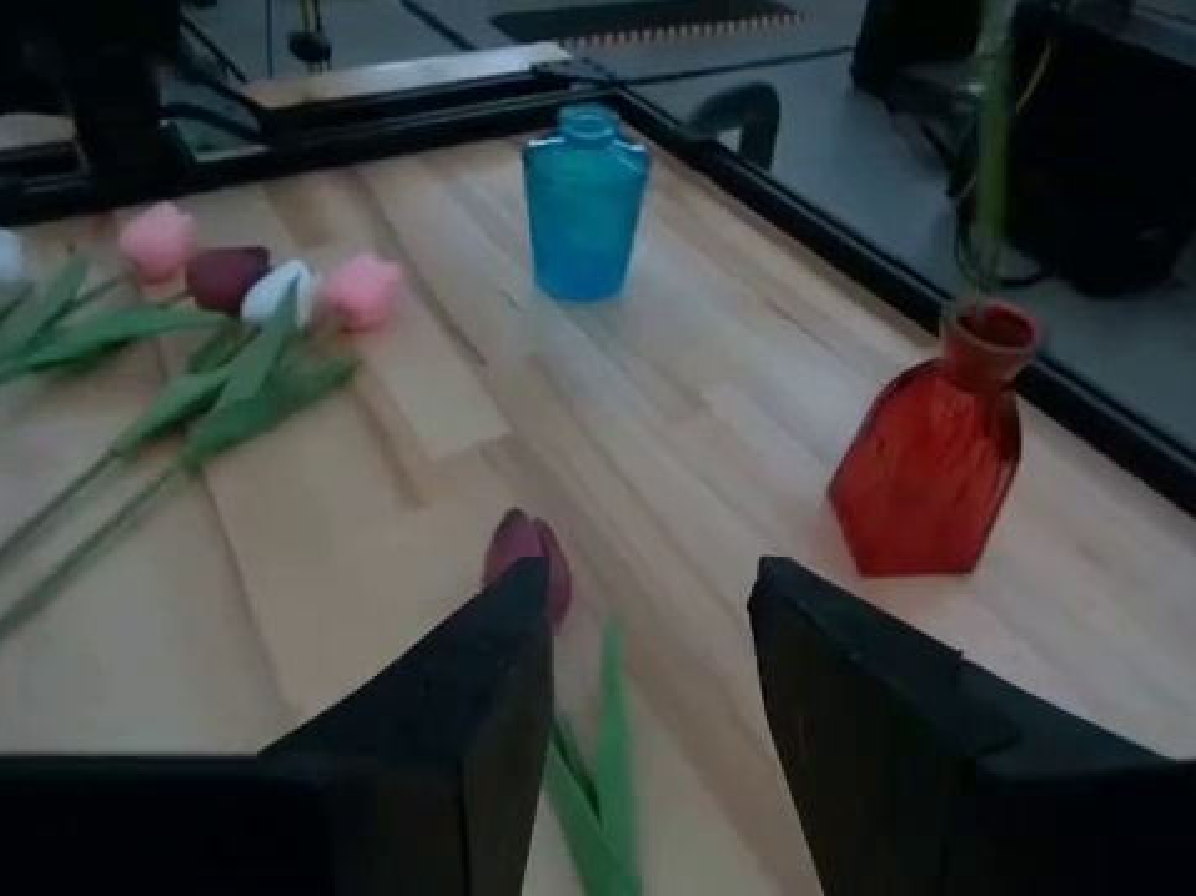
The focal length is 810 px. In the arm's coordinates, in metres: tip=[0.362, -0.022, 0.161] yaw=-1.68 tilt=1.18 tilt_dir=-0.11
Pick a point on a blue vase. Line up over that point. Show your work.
Blue vase: at (585, 163)
Where the gripper would land: below the picture
Error right in the picture ≈ -0.010 m
Error up in the picture ≈ 0.349 m
Picture right, in the arm's axes = (cos(yaw), sin(yaw)) = (cos(-1.68), sin(-1.68)) = (-0.109, -0.994)
Picture up, in the arm's axes = (-sin(yaw), cos(yaw)) = (0.994, -0.109)
Move = error right · picture right + error up · picture up = -0.010 · (-0.109, -0.994) + 0.349 · (0.994, -0.109) = (0.348, -0.028) m
Target = tip + move = (0.362, -0.022) + (0.348, -0.028) = (0.710, -0.050) m
Distance to move = √(0.348² + (-0.028)²) = 0.349 m
Lined up to begin with (within 0.02 m)? 0.349 ≥ 0.02, so no
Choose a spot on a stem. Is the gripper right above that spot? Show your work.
Stem: at (41, 595)
Where the gripper would land: below the picture
Error right in the picture ≈ -0.215 m
Error up in the picture ≈ 0.117 m
Picture right, in the arm's axes = (cos(yaw), sin(yaw)) = (cos(-1.68), sin(-1.68)) = (-0.109, -0.994)
Picture up, in the arm's axes = (-sin(yaw), cos(yaw)) = (0.994, -0.109)
Move = error right · picture right + error up · picture up = -0.215 · (-0.109, -0.994) + 0.117 · (0.994, -0.109) = (0.140, 0.201) m
Target = tip + move = (0.362, -0.022) + (0.140, 0.201) = (0.502, 0.179) m
Distance to move = √(0.140² + 0.201²) = 0.245 m
Lined up (within 0.02 m)? 0.245 ≥ 0.02, so no
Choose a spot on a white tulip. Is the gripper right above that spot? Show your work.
White tulip: at (290, 280)
Where the gripper would land: below the picture
Error right in the picture ≈ -0.159 m
Error up in the picture ≈ 0.292 m
Picture right, in the arm's axes = (cos(yaw), sin(yaw)) = (cos(-1.68), sin(-1.68)) = (-0.109, -0.994)
Picture up, in the arm's axes = (-sin(yaw), cos(yaw)) = (0.994, -0.109)
Move = error right · picture right + error up · picture up = -0.159 · (-0.109, -0.994) + 0.292 · (0.994, -0.109) = (0.308, 0.126) m
Target = tip + move = (0.362, -0.022) + (0.308, 0.126) = (0.670, 0.104) m
Distance to move = √(0.308² + 0.126²) = 0.333 m
Lined up (within 0.02 m)? 0.333 ≥ 0.02, so no
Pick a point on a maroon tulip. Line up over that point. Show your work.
Maroon tulip: at (230, 268)
Where the gripper would land: below the picture
Error right in the picture ≈ -0.195 m
Error up in the picture ≈ 0.307 m
Picture right, in the arm's axes = (cos(yaw), sin(yaw)) = (cos(-1.68), sin(-1.68)) = (-0.109, -0.994)
Picture up, in the arm's axes = (-sin(yaw), cos(yaw)) = (0.994, -0.109)
Move = error right · picture right + error up · picture up = -0.195 · (-0.109, -0.994) + 0.307 · (0.994, -0.109) = (0.326, 0.160) m
Target = tip + move = (0.362, -0.022) + (0.326, 0.160) = (0.688, 0.138) m
Distance to move = √(0.326² + 0.160²) = 0.363 m
Lined up to begin with (within 0.02 m)? 0.363 ≥ 0.02, so no
